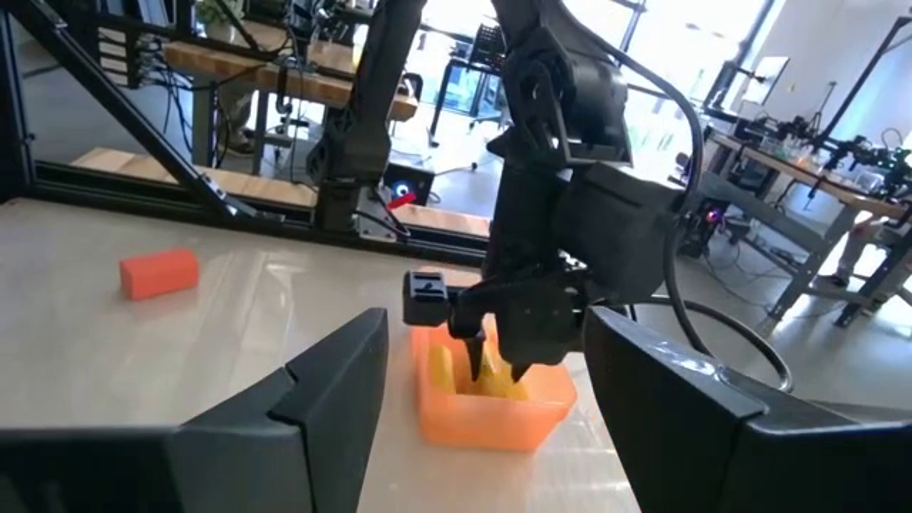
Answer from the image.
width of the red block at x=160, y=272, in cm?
Approx. 4 centimeters
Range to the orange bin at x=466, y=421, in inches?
Approx. 14 inches
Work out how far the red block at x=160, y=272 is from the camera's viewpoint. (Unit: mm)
Approx. 434 millimeters
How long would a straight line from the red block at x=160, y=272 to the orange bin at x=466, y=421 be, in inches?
Approx. 12 inches
